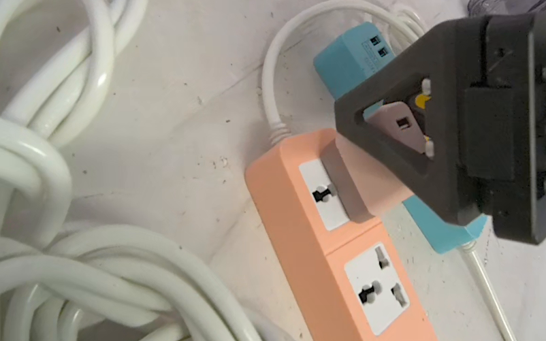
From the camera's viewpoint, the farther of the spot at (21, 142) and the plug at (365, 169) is the plug at (365, 169).
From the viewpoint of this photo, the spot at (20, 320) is 15 centimetres away.
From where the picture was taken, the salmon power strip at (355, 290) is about 22 centimetres away.
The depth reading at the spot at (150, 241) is 17 centimetres.
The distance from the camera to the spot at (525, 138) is 14 centimetres.
